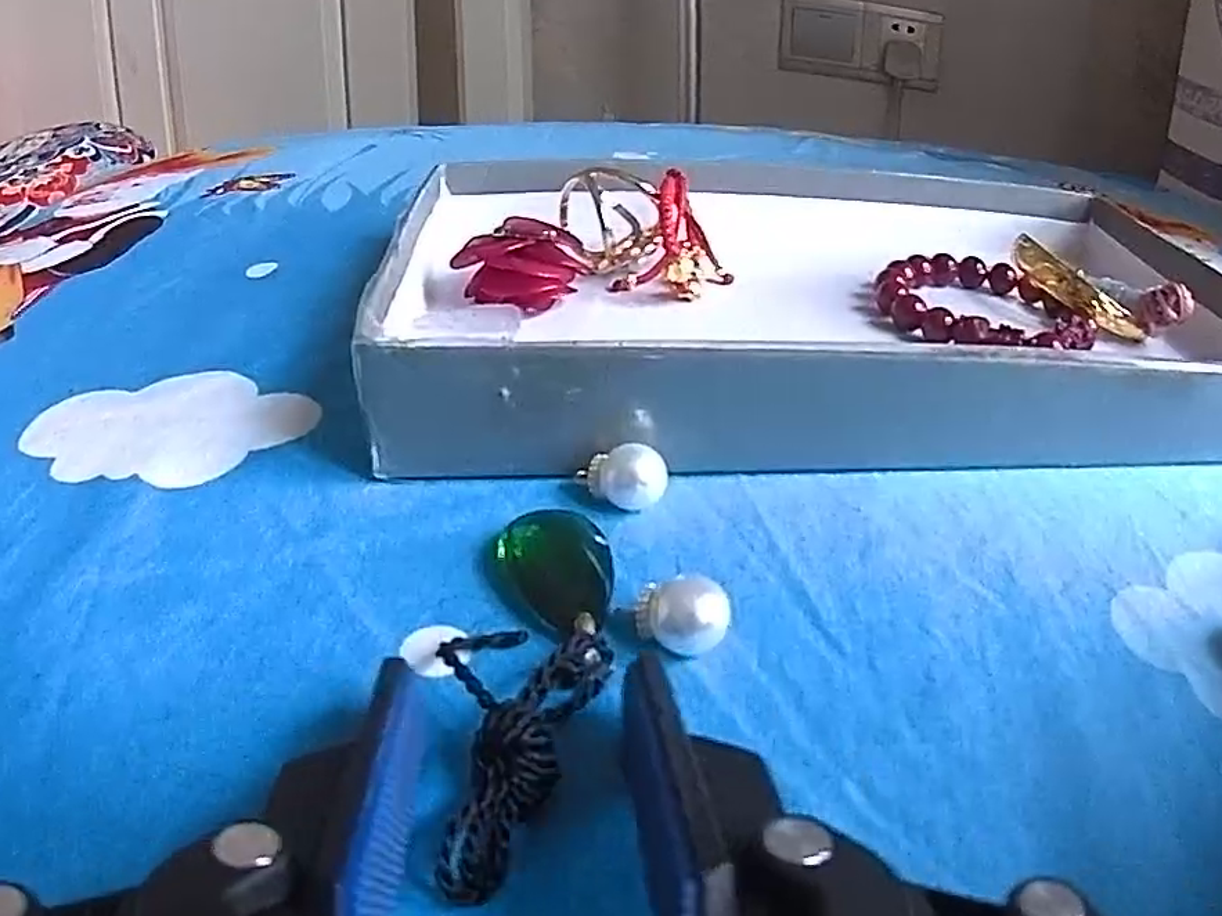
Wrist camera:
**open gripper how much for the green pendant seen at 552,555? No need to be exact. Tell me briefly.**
Maybe 1 in.

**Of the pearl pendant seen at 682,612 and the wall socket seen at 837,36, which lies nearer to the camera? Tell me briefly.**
Looks like the pearl pendant.

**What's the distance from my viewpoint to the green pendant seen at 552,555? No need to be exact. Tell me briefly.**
Roughly 6 in from the viewpoint.

